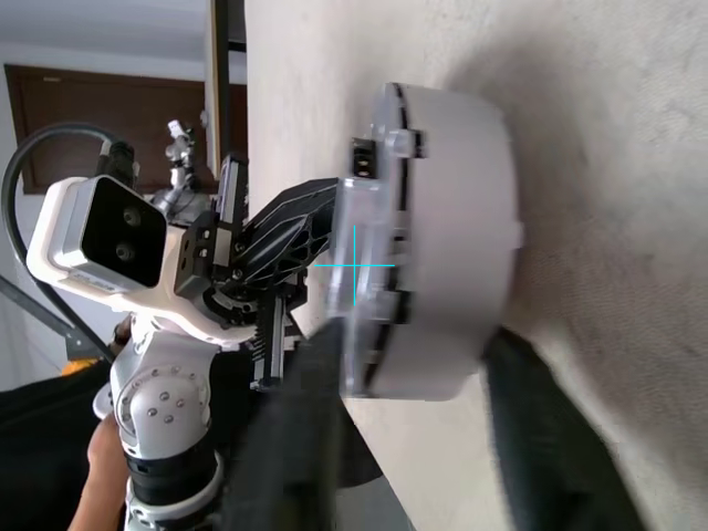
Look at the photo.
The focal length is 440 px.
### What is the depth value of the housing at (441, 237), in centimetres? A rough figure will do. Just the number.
9

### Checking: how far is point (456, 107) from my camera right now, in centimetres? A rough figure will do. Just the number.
9

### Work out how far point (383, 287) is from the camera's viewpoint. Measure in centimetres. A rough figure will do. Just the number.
8

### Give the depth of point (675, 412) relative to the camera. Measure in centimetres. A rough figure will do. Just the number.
8

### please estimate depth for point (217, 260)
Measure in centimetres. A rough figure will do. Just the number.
19

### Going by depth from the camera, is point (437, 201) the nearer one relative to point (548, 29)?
yes

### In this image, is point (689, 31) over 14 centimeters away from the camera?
no

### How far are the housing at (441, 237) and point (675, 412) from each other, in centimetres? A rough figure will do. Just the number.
5

